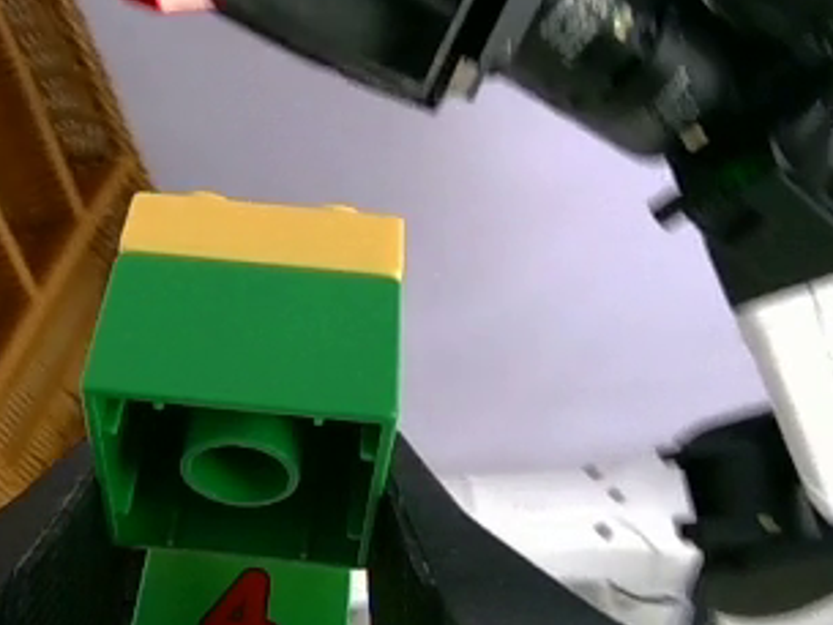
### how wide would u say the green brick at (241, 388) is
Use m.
0.030

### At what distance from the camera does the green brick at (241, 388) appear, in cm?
10.3

